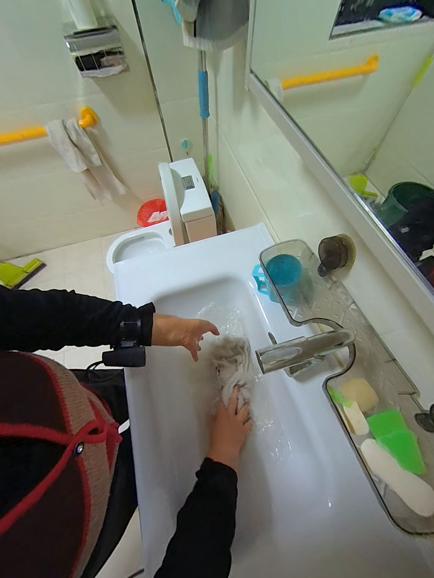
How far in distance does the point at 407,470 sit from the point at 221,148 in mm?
1181

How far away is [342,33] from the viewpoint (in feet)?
4.40

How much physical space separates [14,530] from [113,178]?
4.823ft

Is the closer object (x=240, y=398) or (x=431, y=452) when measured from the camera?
(x=431, y=452)

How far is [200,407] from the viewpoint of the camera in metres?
0.52

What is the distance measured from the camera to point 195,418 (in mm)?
505

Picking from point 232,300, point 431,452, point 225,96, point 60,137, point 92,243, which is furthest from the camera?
point 92,243

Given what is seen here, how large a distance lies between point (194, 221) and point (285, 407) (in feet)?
2.50

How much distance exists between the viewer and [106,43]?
2.704ft

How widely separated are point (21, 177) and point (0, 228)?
0.55 metres

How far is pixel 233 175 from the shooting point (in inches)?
42.48

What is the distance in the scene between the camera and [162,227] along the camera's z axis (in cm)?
129.2

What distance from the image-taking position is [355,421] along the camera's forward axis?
0.30 meters

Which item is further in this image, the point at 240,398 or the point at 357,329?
the point at 240,398

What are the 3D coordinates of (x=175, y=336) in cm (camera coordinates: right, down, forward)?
(-8.4, 9.6, 41.6)

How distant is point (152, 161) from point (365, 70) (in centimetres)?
187.4

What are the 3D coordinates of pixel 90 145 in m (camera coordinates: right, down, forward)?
(-0.675, -0.763, 1.100)

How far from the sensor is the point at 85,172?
1209 millimetres

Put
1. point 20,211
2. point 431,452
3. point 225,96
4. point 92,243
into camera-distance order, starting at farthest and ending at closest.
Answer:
1. point 92,243
2. point 20,211
3. point 225,96
4. point 431,452

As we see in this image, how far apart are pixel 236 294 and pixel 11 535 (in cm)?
54.0

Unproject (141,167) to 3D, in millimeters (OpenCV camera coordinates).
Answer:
(-504, -815, 1382)

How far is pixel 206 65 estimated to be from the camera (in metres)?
0.69

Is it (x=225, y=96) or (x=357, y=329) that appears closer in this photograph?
(x=357, y=329)
